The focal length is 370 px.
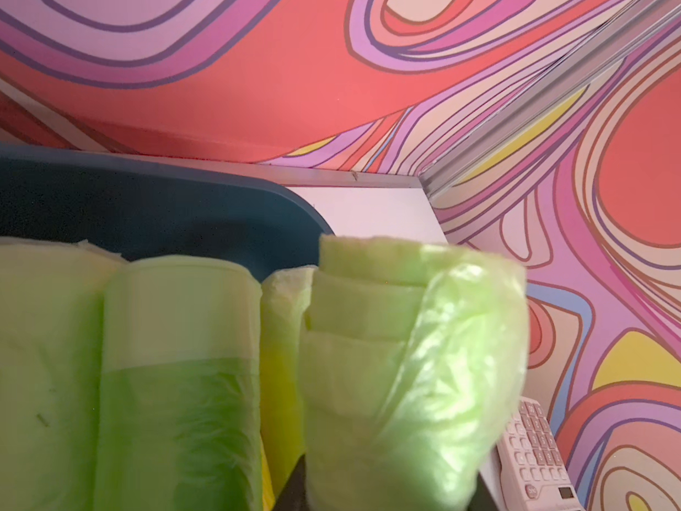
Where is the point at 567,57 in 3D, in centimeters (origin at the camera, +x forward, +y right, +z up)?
(41.6, 26.5, 21.5)

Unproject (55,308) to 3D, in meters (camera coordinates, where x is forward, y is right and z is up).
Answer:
(0.115, -0.082, -0.015)

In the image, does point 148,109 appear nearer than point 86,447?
No

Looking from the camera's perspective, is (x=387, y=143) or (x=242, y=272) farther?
(x=387, y=143)

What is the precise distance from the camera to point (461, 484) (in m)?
0.068

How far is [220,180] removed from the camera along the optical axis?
209 mm

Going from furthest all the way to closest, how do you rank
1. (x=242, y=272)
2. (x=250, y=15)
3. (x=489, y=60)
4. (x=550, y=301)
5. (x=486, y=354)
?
1. (x=550, y=301)
2. (x=489, y=60)
3. (x=250, y=15)
4. (x=242, y=272)
5. (x=486, y=354)

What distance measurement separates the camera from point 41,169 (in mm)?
158

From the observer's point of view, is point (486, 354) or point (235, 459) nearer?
point (486, 354)

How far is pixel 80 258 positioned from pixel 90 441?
0.166ft

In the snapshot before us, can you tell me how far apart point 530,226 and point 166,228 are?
0.449 metres

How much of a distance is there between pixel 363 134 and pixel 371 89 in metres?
0.063

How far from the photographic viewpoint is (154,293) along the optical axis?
4.28 inches

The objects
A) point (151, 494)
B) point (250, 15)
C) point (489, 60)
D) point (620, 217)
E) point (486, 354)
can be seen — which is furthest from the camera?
point (620, 217)

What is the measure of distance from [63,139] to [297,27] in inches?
6.44

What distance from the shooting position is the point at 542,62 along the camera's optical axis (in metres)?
0.413

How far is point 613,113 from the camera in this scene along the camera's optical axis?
16.14 inches

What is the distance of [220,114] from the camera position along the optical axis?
0.292m

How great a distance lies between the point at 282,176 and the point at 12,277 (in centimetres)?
26.7

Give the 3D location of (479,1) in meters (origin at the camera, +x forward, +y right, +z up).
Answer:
(0.296, 0.114, 0.192)

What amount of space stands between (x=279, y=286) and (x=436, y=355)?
0.124 metres

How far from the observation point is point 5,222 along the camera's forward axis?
0.169 meters

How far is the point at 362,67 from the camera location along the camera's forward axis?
309mm
